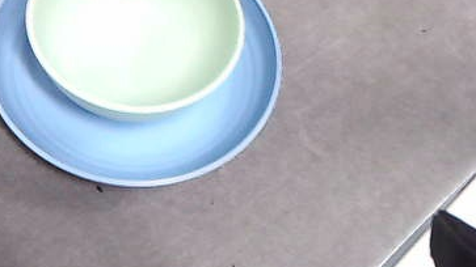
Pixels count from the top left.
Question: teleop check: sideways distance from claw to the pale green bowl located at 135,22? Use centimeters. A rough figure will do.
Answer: Just about 6 cm to the left.

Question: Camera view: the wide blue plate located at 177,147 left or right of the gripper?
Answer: Hmm, left.

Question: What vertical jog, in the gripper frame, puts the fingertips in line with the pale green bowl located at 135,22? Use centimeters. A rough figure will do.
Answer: The gripper's vertical error to the pale green bowl located at 135,22, expressed in its own frame, is 4 cm down.

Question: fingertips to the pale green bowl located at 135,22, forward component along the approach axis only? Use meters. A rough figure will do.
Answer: I'd say 0.33 m.

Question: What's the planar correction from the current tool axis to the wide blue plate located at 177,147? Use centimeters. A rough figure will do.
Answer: Move the gripper 3 cm to the left and 11 cm down.

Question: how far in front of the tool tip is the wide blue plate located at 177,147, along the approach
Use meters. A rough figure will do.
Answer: 0.26 m more.

